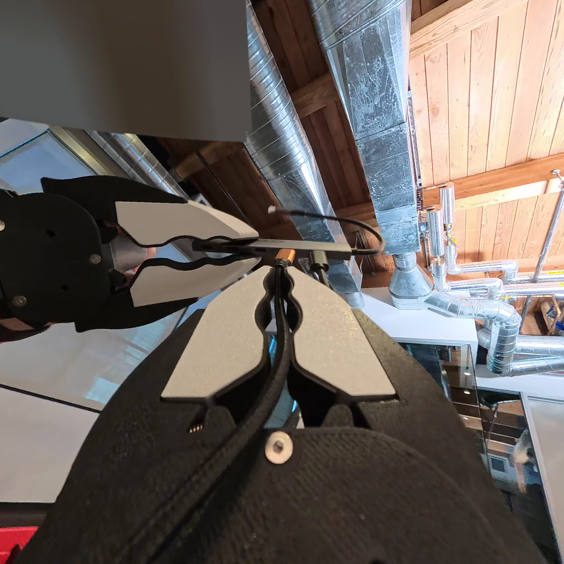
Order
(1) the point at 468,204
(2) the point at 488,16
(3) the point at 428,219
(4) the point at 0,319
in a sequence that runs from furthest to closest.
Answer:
(1) the point at 468,204
(3) the point at 428,219
(2) the point at 488,16
(4) the point at 0,319

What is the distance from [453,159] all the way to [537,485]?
364.6 centimetres

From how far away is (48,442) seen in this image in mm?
2101

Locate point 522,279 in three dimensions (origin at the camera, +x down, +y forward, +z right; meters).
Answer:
(-0.023, 2.401, 2.422)

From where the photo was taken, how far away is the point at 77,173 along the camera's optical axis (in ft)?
8.101

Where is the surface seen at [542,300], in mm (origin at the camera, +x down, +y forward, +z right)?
(233, 3021, 3305)

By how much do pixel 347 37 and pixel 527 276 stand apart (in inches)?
106.04

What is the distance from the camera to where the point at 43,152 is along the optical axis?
2267 millimetres

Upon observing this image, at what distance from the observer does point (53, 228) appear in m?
0.129

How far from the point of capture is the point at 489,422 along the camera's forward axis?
3.388 metres

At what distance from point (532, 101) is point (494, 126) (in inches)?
8.53

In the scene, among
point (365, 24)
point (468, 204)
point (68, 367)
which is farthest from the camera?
point (68, 367)

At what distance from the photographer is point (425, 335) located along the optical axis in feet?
8.713

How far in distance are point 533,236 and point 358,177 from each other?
1.895 m

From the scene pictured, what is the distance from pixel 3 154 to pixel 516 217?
4687mm

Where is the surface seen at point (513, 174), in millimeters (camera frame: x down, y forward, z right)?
(-881, 1948, 1896)

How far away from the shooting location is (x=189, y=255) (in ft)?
11.085

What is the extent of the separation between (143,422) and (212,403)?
1.6 cm

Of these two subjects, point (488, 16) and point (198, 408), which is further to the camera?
point (488, 16)

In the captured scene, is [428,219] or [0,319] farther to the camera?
[428,219]

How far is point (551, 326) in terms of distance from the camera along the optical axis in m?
2.809

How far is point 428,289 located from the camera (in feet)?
8.601

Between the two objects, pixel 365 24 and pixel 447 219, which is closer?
pixel 365 24
